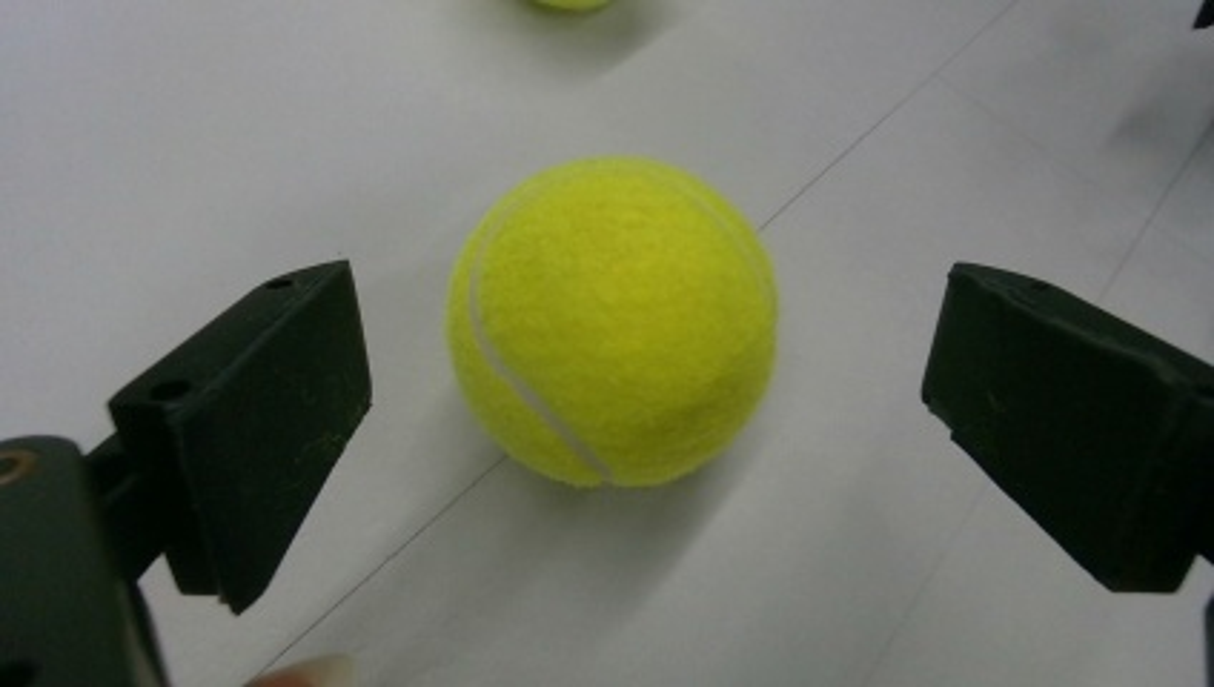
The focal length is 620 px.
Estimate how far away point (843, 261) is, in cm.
19.0
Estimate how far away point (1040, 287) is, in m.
0.084
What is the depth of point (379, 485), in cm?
14.1
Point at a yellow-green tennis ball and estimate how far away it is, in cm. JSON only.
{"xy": [614, 301], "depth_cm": 9.8}
